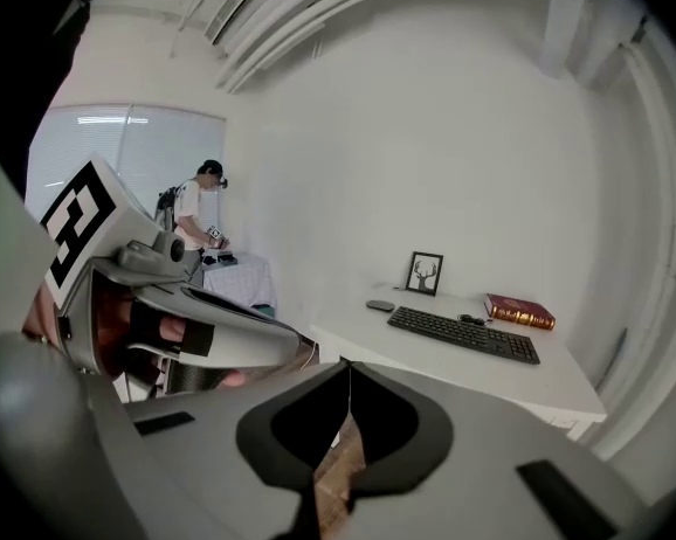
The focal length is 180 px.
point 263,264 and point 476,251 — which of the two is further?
point 263,264

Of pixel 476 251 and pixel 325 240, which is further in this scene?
pixel 325 240

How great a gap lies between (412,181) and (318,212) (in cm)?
63.7

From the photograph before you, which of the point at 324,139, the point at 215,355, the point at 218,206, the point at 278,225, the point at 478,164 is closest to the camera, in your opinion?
the point at 215,355

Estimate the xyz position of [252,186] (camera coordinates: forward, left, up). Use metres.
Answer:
(1.618, 0.869, 0.840)

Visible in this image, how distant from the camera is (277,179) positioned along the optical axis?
136.9 centimetres

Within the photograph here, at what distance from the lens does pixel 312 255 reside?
1288 mm

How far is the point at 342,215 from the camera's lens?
1.08m

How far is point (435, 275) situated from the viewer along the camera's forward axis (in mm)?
764

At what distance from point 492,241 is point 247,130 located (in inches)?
93.56

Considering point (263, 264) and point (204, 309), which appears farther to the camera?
point (263, 264)

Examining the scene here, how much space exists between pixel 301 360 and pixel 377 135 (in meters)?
1.64

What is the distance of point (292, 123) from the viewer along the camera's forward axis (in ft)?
3.85

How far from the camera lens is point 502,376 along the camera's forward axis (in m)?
0.25

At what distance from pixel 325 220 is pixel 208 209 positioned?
1.58 metres

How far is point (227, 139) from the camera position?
1.77 meters

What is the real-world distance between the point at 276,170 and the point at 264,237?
0.62m

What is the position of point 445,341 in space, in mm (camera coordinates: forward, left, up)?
(400, -284, -192)

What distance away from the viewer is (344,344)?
441 millimetres

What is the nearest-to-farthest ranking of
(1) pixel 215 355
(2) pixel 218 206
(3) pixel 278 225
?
1. (1) pixel 215 355
2. (3) pixel 278 225
3. (2) pixel 218 206

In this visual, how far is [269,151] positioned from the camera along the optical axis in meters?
1.38

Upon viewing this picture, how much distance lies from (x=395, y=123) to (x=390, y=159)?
0.21 metres

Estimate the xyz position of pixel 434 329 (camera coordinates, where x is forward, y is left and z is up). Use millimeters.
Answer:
(436, -269, -165)
